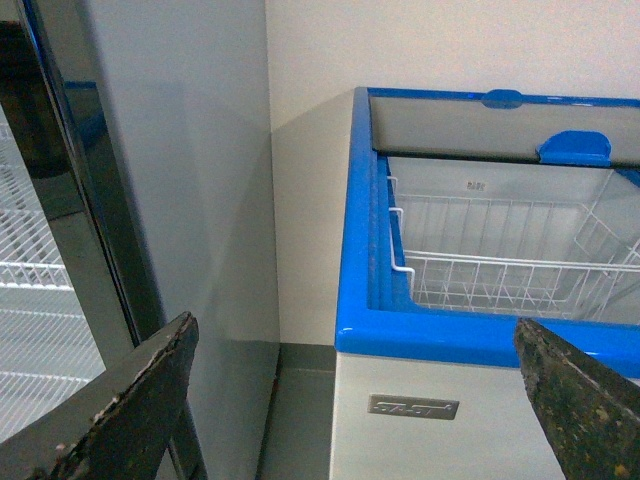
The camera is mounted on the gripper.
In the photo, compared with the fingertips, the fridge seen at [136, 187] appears higher.
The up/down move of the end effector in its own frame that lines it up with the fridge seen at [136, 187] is 0.037 metres down.
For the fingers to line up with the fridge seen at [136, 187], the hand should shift 0.141 metres left.
